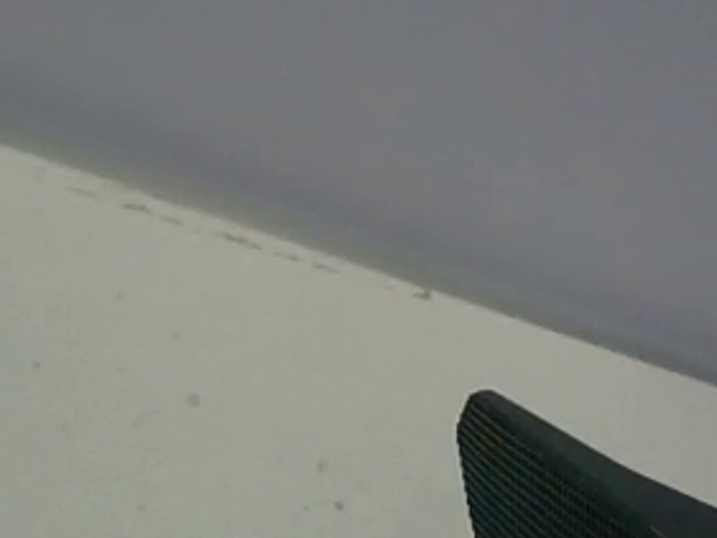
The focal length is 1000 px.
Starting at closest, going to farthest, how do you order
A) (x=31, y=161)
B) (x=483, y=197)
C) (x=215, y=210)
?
(x=31, y=161) < (x=215, y=210) < (x=483, y=197)

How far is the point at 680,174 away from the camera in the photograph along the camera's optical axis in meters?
0.758

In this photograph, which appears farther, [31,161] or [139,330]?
[31,161]

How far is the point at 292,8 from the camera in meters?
0.624

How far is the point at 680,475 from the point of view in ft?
2.609

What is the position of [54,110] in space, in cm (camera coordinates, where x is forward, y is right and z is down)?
(66.5, -20.8, -10.9)

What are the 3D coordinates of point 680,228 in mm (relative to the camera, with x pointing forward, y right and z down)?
(801, 241, -30)

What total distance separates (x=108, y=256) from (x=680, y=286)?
477mm

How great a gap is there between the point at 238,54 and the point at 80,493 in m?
0.298

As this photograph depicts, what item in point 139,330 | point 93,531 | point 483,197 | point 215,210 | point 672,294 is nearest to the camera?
point 93,531

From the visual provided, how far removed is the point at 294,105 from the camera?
2.232ft

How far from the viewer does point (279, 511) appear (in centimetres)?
57.6

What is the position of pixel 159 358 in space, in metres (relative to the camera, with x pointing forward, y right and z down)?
(0.599, -0.122, 0.055)

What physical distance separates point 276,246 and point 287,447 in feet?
0.550

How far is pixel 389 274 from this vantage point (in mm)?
770

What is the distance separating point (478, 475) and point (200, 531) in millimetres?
423

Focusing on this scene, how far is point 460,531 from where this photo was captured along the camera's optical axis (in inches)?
25.27

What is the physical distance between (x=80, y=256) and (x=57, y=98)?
0.120 meters

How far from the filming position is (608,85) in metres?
0.691

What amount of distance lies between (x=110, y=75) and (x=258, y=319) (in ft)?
0.624

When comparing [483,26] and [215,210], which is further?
[215,210]

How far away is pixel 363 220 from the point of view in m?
0.768
